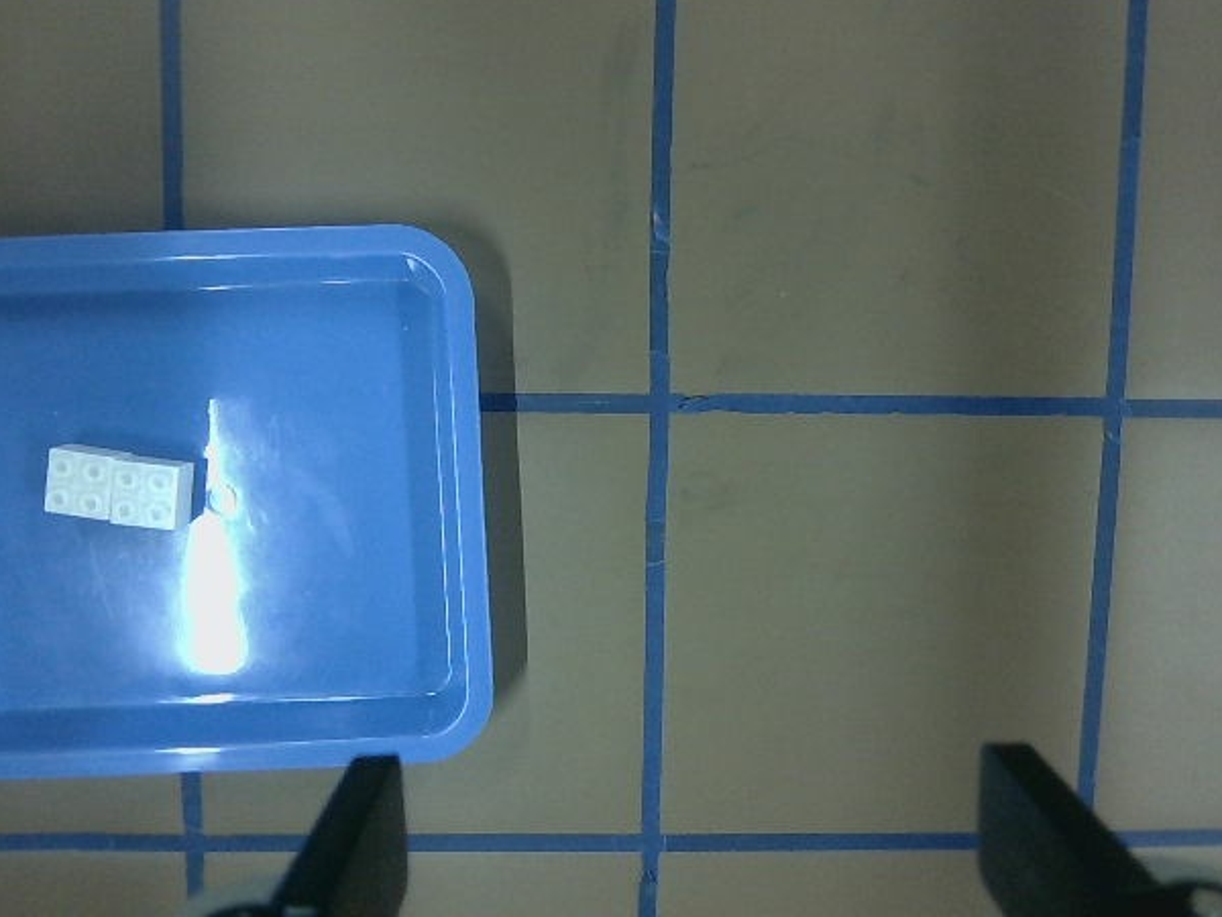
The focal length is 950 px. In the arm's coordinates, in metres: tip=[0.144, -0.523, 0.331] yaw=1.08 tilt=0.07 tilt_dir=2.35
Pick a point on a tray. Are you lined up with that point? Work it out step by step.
Tray: at (300, 626)
Going straight down, the gripper lands at: (626, 512)
Gap right in the image ≈ -0.174 m
Gap up in the image ≈ -0.056 m
Image right, in the arm's axes = (cos(yaw), sin(yaw)) = (cos(1.08), sin(1.08)) = (0.471, 0.882)
Image up, in the arm's axes = (-sin(yaw), cos(yaw)) = (-0.882, 0.471)
Move = gap right × image right + gap up × image up = -0.174 × (0.471, 0.882) + (-0.056) × (-0.882, 0.471) = (-0.033, -0.180) m
Goal = tip + move = (0.144, -0.523) + (-0.033, -0.180) = (0.111, -0.703) m
Length of the move = √((-0.033)² + (-0.180)²) = 0.183 m
Lined up (within 0.02 m)? 0.183 ≥ 0.02, so no
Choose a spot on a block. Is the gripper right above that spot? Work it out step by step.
Block: at (151, 488)
Going straight down, the gripper lands at: (626, 512)
Gap right in the image ≈ -0.236 m
Gap up in the image ≈ 0.022 m
Image right, in the arm's axes = (cos(yaw), sin(yaw)) = (cos(1.08), sin(1.08)) = (0.471, 0.882)
Image up, in the arm's axes = (-sin(yaw), cos(yaw)) = (-0.882, 0.471)
Move = gap right × image right + gap up × image up = -0.236 × (0.471, 0.882) + 0.022 × (-0.882, 0.471) = (-0.131, -0.198) m
Goal = tip + move = (0.144, -0.523) + (-0.131, -0.198) = (0.013, -0.721) m
Length of the move = √((-0.131)² + (-0.198)²) = 0.237 m
Lined up (within 0.02 m)? 0.237 ≥ 0.02, so no
